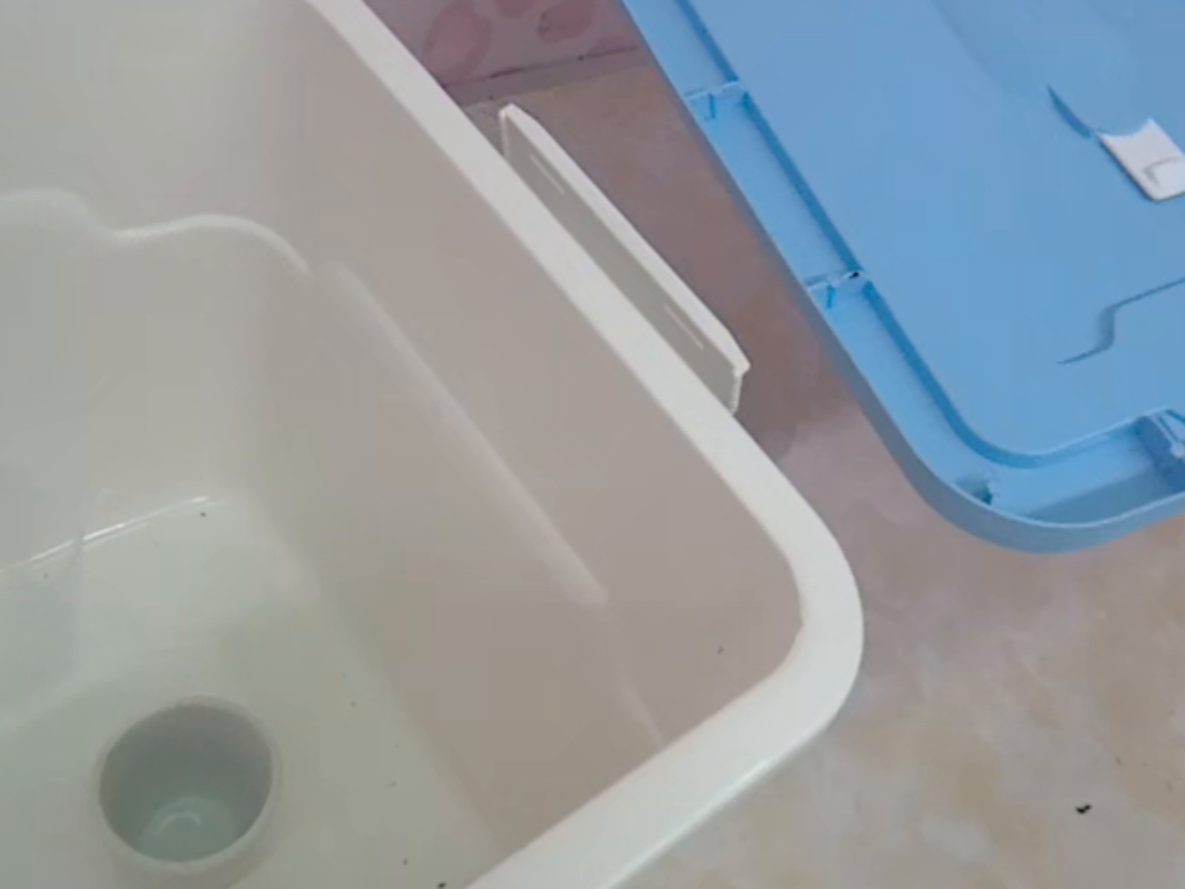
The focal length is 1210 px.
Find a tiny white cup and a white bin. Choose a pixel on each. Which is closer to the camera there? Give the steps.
Tiny white cup: pixel (183, 795), depth ≈ 33.3 cm
White bin: pixel (833, 629), depth ≈ 22.7 cm
Compare the depths: 22.7 < 33.3
Closer to the camera: white bin
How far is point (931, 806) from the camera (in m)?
0.42
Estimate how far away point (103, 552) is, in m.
0.37
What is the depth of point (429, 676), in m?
0.35
